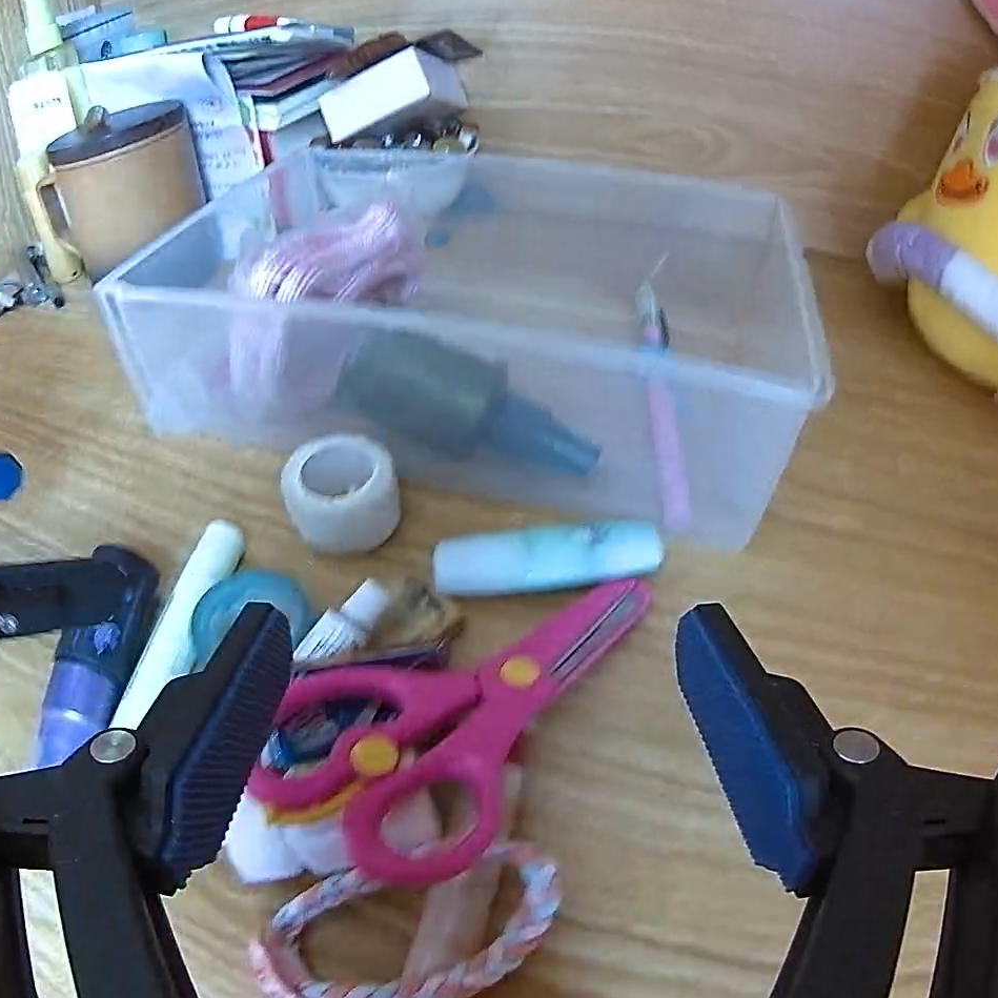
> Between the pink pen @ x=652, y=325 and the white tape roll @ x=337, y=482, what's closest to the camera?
Comparing the pink pen @ x=652, y=325 and the white tape roll @ x=337, y=482, the smaller distance from the camera belongs to the white tape roll.
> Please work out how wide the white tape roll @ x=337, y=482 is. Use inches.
A grasp on the white tape roll @ x=337, y=482 requires a jaw opening of about 1.5in.
